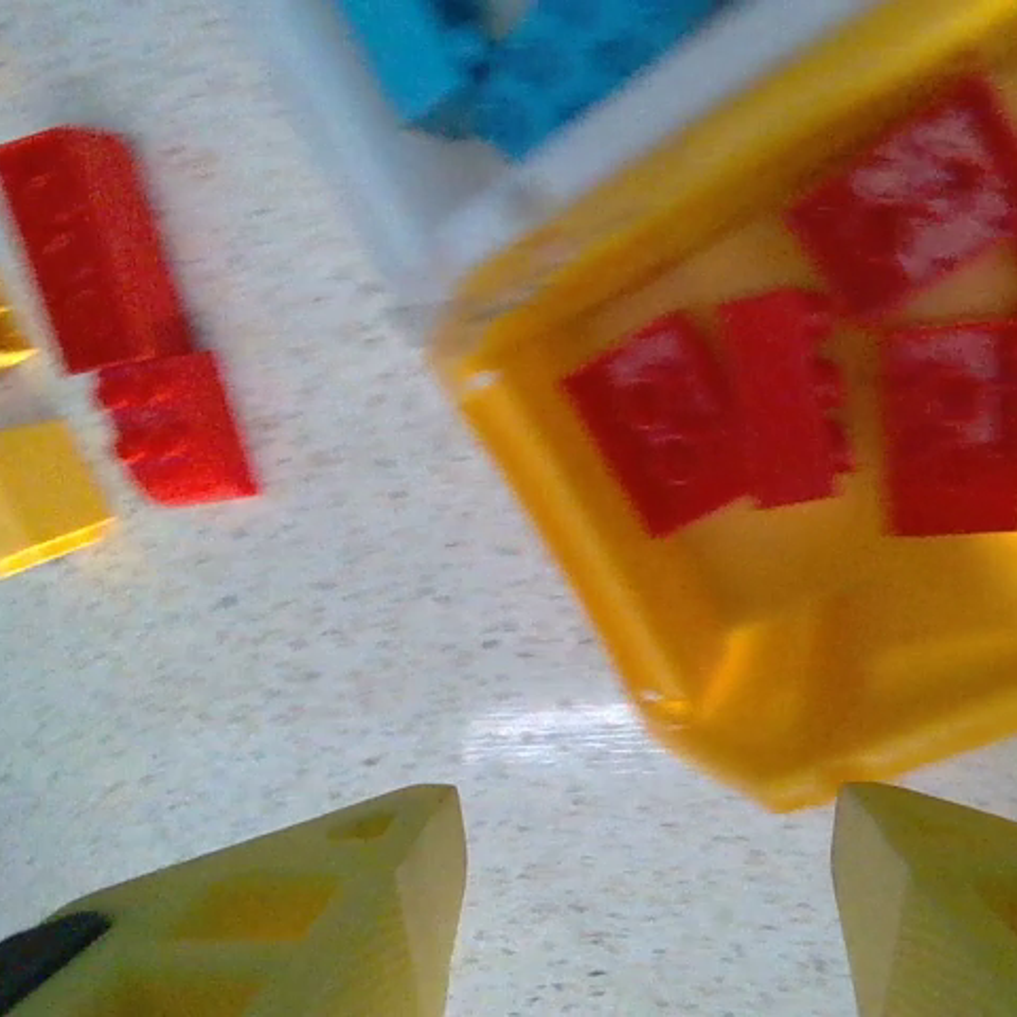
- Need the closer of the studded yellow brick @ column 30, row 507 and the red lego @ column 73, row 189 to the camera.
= red lego
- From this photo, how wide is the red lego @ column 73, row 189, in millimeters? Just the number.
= 35
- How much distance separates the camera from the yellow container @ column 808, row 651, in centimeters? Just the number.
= 20.4
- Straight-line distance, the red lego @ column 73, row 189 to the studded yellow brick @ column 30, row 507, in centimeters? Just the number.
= 10.1
